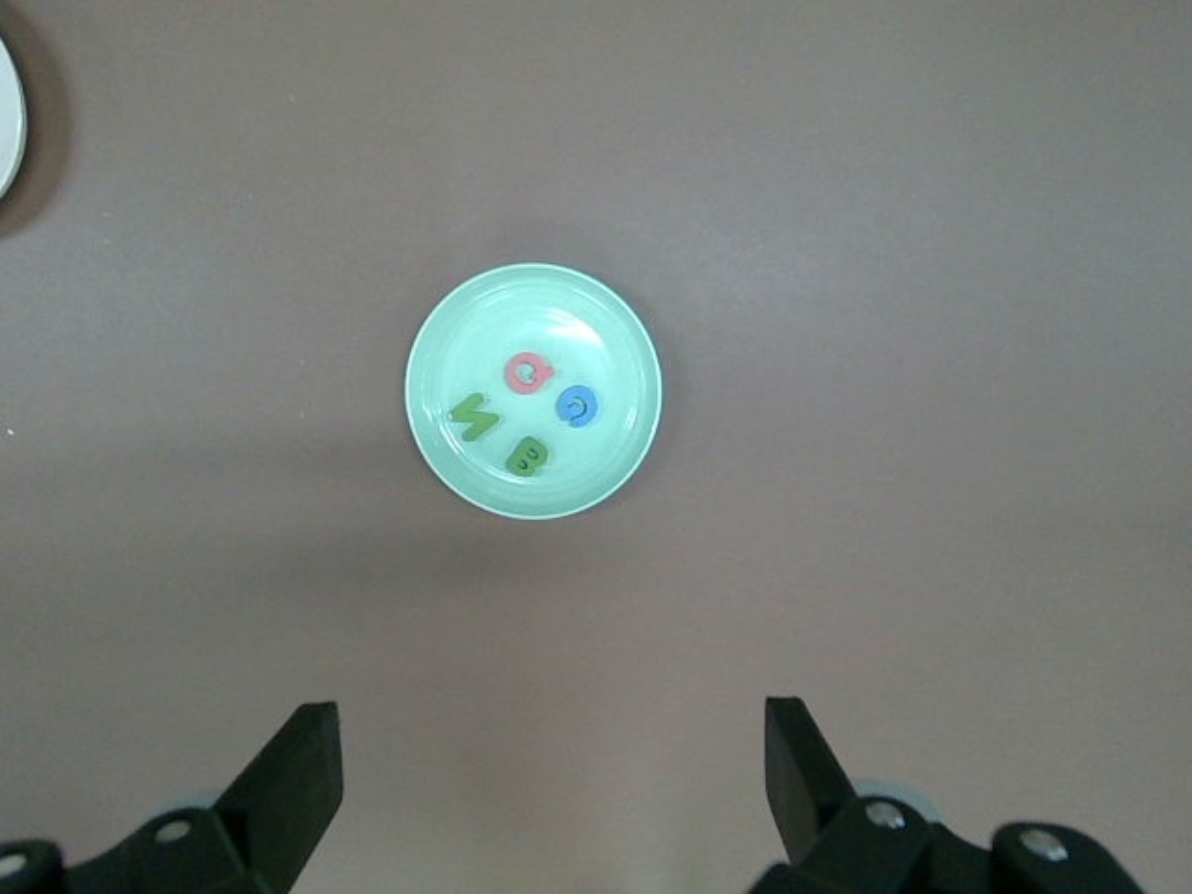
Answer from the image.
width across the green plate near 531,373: 0.20 metres
